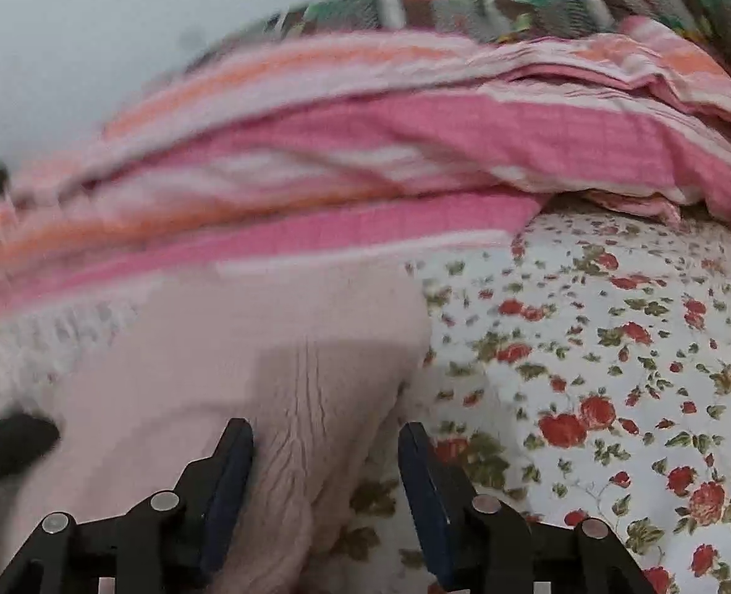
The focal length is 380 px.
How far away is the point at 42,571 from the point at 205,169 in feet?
1.290

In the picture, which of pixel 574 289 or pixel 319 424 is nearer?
pixel 319 424

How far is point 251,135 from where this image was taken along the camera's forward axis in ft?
1.132

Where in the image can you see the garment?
(220,407)

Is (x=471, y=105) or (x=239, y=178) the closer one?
(x=471, y=105)

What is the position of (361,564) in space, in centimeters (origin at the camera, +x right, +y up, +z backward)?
(0.1, -9.7, -11.5)

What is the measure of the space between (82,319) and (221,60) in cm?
36.8

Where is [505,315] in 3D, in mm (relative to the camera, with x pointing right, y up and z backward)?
(90, -10, -233)

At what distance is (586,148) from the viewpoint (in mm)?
285

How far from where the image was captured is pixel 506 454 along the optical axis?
146 mm

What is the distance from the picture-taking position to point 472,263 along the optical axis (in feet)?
0.959

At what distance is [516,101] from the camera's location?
29.4cm

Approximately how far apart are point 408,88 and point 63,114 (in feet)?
2.825

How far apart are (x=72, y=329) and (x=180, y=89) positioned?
0.317 metres

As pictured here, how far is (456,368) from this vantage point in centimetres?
20.2

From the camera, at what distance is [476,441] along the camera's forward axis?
15.7 centimetres

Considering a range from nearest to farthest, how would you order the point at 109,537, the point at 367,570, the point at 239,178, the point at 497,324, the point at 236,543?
the point at 109,537 → the point at 236,543 → the point at 367,570 → the point at 497,324 → the point at 239,178

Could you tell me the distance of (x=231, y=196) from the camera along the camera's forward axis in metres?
0.378
